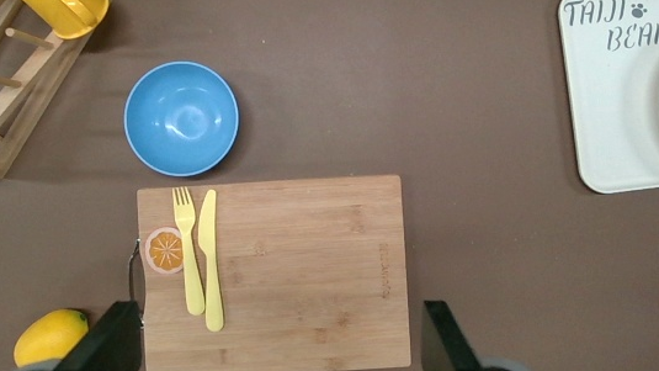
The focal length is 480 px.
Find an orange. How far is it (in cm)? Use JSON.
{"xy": [164, 243], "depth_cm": 59.0}
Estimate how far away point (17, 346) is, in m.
0.555
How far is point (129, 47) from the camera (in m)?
0.616
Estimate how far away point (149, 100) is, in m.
0.579
